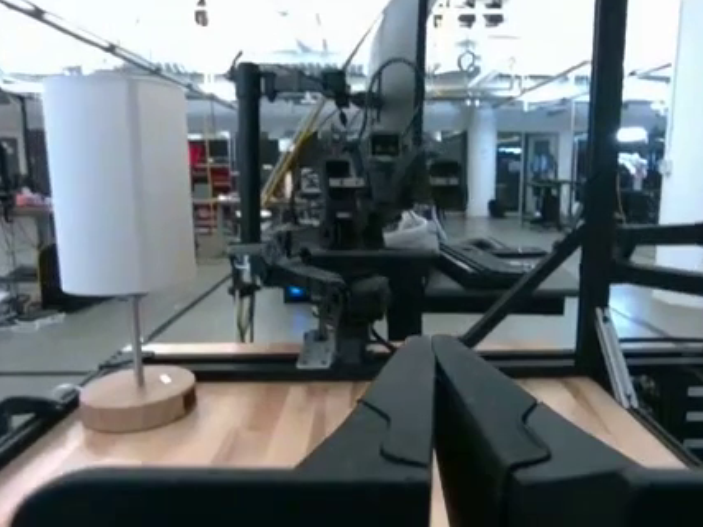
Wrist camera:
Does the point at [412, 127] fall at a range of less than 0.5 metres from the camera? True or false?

False

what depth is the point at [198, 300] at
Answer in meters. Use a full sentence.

In this image, the depth of the point at [198, 300] is roughly 3.97 metres.

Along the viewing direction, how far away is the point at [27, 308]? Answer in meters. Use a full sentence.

In this image, the depth of the point at [27, 308] is roughly 4.01 metres.

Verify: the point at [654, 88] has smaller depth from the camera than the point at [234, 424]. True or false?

False

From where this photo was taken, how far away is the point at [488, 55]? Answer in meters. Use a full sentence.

The depth of the point at [488, 55] is 4.78 metres.

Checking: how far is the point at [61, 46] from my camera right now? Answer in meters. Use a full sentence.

From where the picture was taken, the point at [61, 46] is about 4.87 metres away.

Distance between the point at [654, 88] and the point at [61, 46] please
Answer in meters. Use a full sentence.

Measured point to point, the point at [654, 88] and the point at [61, 46] are 5.31 metres apart.

